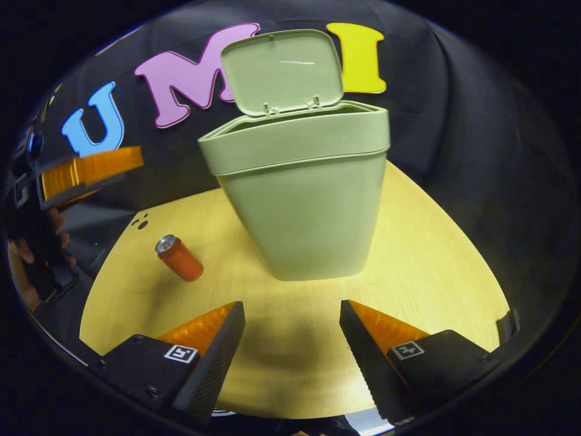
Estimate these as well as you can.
more distant: pixel (x=267, y=134) or the pale green garbage bin at (x=313, y=211): The pale green garbage bin at (x=313, y=211).
pixel (x=199, y=252) camera range: 18 in.
camera depth of pixel (x=254, y=83): 10 in.
camera range to pixel (x=393, y=315): 9 in.
